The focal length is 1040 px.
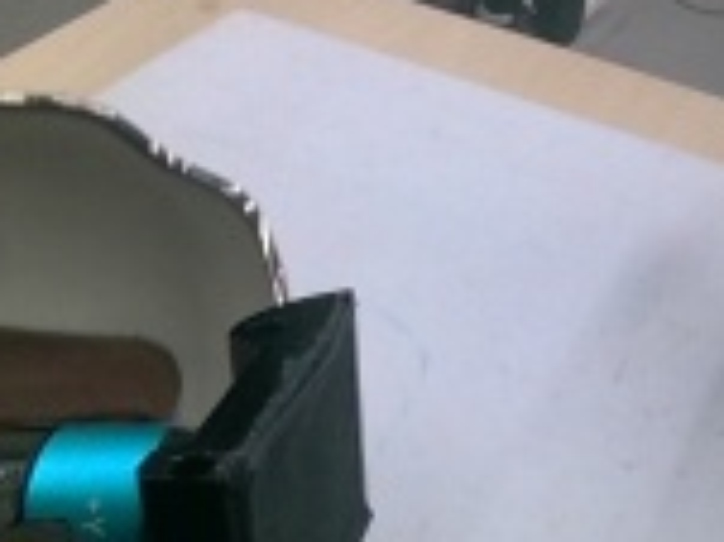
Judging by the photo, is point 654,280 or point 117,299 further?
point 654,280

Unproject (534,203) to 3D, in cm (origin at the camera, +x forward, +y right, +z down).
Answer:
(46.7, 7.8, -3.0)

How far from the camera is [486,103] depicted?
0.54m

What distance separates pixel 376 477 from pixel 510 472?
44mm

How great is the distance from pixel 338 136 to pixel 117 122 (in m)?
0.21

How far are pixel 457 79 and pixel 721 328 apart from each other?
0.21 metres

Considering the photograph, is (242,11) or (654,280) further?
(242,11)

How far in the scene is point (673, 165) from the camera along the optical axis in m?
0.51

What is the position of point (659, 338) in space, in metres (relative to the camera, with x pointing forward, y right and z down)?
(0.400, 0.118, 0.026)

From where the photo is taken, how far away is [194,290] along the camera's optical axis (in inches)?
11.82

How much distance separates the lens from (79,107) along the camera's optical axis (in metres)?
0.29

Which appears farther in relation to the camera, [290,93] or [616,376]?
[290,93]

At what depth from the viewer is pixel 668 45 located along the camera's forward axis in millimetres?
2109

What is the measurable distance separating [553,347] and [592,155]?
5.84 inches

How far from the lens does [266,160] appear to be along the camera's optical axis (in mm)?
476

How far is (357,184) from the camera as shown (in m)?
0.47

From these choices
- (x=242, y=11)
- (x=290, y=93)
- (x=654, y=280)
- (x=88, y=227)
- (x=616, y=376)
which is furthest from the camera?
(x=242, y=11)

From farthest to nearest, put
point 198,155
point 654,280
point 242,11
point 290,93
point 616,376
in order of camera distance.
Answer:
1. point 242,11
2. point 290,93
3. point 198,155
4. point 654,280
5. point 616,376

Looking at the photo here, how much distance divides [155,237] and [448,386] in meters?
0.12

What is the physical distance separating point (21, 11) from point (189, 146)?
1564 millimetres

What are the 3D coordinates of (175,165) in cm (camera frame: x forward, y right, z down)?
(29.6, -4.8, -2.8)

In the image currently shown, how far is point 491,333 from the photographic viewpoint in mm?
394

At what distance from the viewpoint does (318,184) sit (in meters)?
0.47
